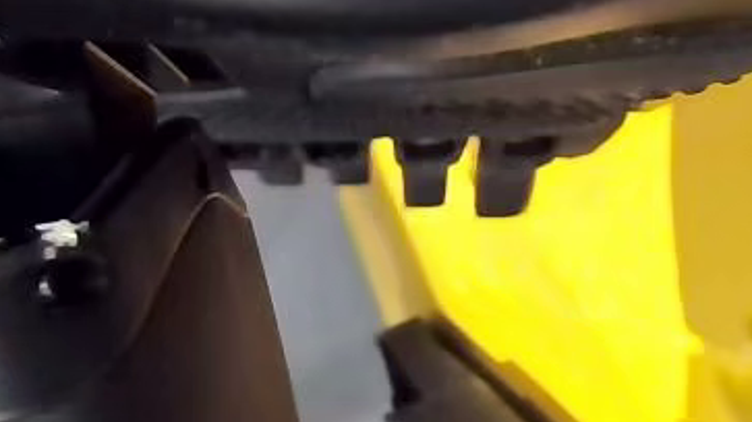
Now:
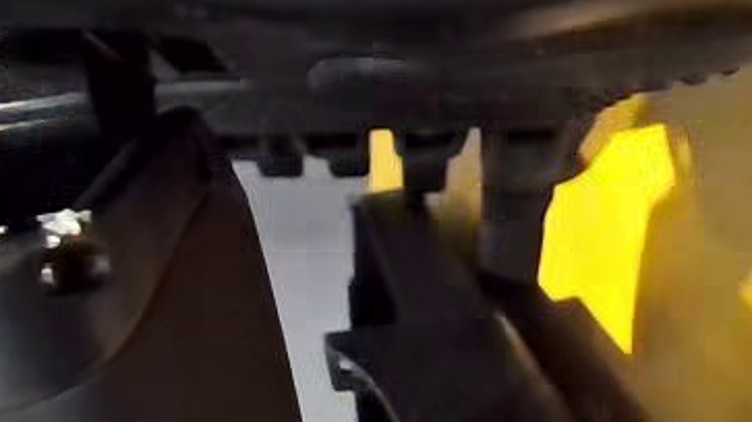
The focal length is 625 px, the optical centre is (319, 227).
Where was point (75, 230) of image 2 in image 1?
on the gripper
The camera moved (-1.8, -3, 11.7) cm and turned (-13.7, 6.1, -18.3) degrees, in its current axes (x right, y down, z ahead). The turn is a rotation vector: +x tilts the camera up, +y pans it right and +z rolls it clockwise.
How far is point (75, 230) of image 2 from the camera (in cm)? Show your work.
Same point in image 1: it moves with the camera, so can't triangulate
Depth by eye ≈ 5.1 cm
